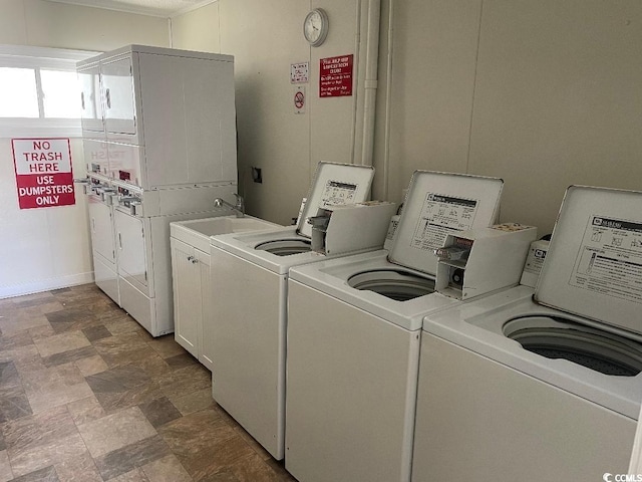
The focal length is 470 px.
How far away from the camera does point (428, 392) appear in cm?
142

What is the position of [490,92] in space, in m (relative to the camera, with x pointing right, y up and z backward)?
(0.75, 0.65, -2.10)

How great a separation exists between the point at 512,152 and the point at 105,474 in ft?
7.37

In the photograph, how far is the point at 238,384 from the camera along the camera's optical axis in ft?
7.64

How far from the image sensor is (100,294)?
421 centimetres

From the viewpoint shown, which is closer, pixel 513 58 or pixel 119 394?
pixel 513 58

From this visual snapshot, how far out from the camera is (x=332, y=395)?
1.75 m

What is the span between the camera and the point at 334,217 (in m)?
2.14

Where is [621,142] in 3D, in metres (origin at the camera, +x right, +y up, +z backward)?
(1.10, 0.36, -1.73)

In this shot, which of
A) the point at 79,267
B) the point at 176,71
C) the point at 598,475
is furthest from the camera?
the point at 79,267

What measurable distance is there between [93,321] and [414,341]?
302 cm

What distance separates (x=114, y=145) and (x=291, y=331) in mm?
2265

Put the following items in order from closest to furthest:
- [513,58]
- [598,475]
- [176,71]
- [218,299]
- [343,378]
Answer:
[598,475] → [343,378] → [513,58] → [218,299] → [176,71]

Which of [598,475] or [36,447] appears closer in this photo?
[598,475]

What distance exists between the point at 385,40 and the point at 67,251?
3420mm

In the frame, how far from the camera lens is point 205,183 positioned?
337 cm

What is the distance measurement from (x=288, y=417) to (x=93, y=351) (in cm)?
179

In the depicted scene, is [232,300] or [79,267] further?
[79,267]

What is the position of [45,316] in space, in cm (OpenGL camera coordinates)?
(-216, -59, -371)

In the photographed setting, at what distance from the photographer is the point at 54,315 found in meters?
3.74

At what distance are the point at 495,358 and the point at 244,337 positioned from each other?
4.21 feet

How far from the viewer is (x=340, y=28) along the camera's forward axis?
2.76 m

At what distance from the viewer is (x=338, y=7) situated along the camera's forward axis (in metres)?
2.75
